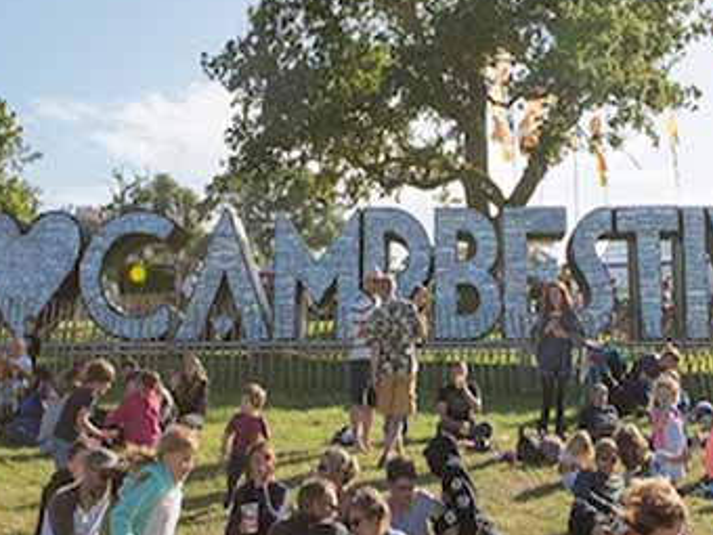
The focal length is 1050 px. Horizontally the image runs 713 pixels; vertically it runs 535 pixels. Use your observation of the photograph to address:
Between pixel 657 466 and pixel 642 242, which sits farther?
pixel 642 242

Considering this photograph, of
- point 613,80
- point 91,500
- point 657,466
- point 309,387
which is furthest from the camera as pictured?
point 613,80

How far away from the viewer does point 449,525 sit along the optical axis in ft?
25.4

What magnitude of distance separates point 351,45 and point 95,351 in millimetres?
10924

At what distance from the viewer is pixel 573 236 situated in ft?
70.5

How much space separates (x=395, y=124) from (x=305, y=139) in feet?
7.92

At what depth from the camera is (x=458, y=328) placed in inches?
831

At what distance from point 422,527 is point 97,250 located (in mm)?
14910

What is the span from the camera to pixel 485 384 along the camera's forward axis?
20.4m

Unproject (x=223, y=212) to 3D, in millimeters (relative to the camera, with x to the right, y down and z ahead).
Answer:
(-2689, -1112, 21771)

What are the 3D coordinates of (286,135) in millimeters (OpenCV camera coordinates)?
(-1784, -3426, 27519)

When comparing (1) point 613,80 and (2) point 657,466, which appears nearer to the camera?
(2) point 657,466

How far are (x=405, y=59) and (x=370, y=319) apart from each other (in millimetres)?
15168

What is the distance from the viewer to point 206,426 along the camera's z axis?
51.3 feet

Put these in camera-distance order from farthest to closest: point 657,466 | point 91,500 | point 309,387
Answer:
point 309,387 > point 657,466 > point 91,500

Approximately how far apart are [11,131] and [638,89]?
46.1 meters

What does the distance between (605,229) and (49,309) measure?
37.3ft

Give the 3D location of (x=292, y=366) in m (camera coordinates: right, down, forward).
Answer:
(-1.21, 1.91, 20.42)

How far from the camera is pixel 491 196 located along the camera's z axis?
2781cm

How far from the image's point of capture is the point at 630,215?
21803mm

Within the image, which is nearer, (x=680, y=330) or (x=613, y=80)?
(x=680, y=330)

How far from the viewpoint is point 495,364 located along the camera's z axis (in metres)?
20.6

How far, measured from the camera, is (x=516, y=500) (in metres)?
11.3
